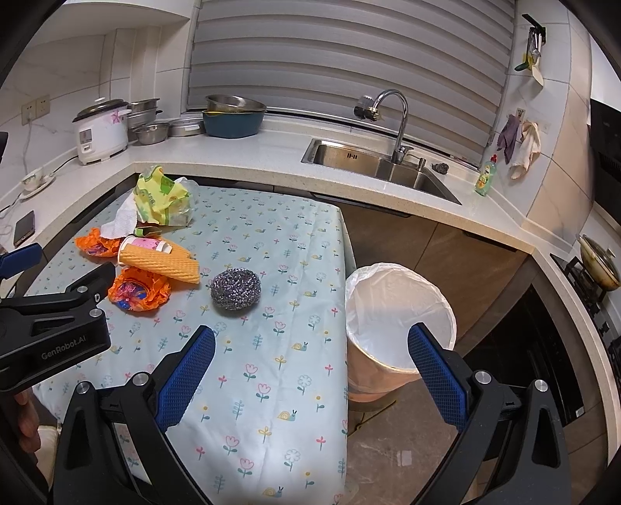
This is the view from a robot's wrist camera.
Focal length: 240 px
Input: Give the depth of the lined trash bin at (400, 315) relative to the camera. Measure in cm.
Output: 55.3
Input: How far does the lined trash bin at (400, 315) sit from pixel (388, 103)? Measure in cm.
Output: 99.4
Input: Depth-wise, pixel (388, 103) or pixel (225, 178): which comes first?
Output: pixel (225, 178)
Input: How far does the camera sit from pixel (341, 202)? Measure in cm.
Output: 65.6
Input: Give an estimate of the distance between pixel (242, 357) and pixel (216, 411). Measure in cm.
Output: 8.2
